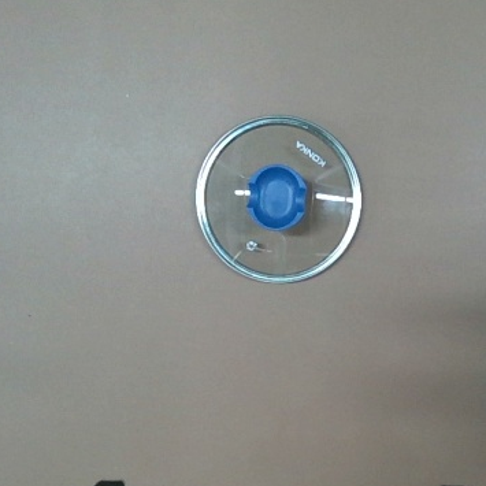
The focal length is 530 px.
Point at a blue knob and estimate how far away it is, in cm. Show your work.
Pixel: (277, 200)
Edge pixels: (276, 164), (276, 229)
Apparent span = 229 - 164 = 65 px
Actual span ≈ 6.0 cm
Distance from the camera = focal length × actual span / apparent span = 530 × 6.0 / 65 = 48.9 cm
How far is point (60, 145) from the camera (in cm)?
54.9
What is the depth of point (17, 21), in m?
0.529
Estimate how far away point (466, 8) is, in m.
0.533
